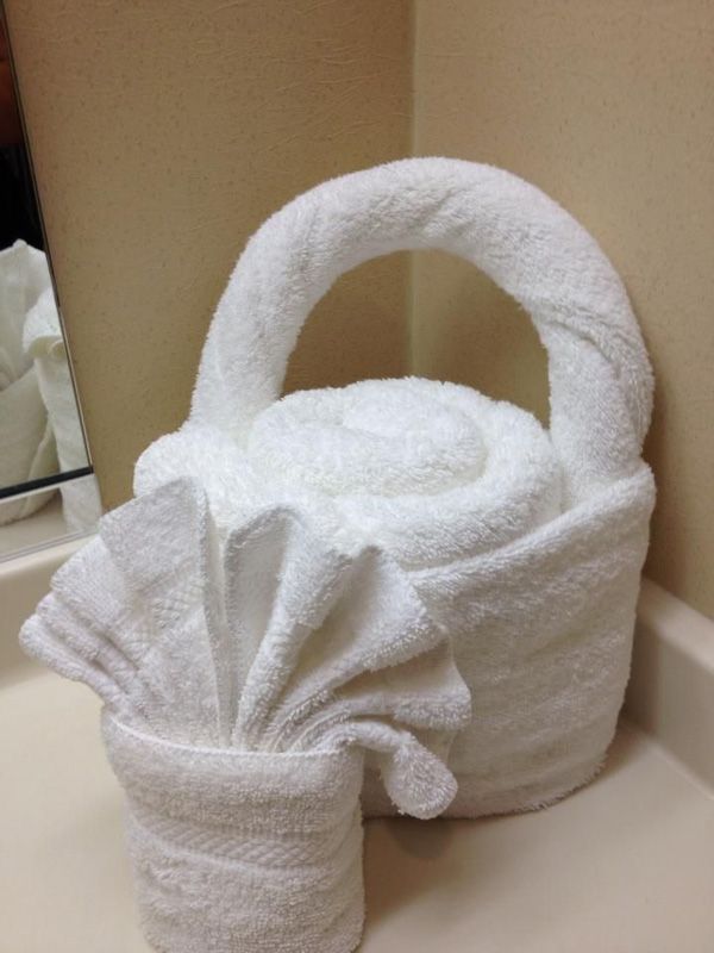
Operator: Tell me the width of the towel basket handle in the real world. Reply in plain English.
Robot: Just about 0.240 metres.
Operator: How far does the towel basket handle lie from the point of view of this shot? Reply in plain English.
Robot: 0.797 metres from the camera.
